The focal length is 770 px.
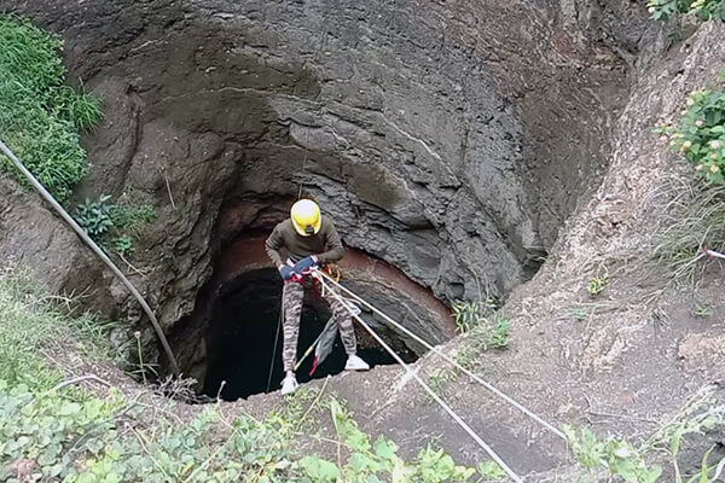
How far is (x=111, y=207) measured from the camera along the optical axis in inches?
242

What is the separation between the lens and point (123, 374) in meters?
4.28

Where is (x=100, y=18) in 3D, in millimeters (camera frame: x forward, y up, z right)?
(6324, 1840, -2159)

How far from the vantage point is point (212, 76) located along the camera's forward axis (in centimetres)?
687

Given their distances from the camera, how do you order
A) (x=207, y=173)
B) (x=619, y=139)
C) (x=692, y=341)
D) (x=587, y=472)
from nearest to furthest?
(x=587, y=472) → (x=692, y=341) → (x=619, y=139) → (x=207, y=173)

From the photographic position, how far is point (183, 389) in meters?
4.29

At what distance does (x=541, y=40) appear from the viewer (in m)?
5.25

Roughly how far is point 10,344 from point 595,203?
10.2 ft

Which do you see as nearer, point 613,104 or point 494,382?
point 494,382

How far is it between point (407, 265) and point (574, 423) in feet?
14.3

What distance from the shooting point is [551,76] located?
17.4ft

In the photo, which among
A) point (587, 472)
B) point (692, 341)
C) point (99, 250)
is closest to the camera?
point (587, 472)

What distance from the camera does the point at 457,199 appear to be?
6523mm

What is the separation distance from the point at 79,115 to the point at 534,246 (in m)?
3.71

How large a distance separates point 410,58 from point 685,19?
7.76ft

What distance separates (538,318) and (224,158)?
4.19 meters

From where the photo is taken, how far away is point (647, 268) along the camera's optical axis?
140 inches

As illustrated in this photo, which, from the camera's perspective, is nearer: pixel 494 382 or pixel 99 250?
pixel 494 382

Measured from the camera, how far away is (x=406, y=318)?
7.67 m

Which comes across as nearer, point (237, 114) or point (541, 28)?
point (541, 28)

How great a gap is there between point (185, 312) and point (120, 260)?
2.75ft

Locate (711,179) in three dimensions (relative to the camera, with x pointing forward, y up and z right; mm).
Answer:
(2840, 231, 1292)

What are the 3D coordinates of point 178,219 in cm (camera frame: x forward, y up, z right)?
(657, 19, -158)
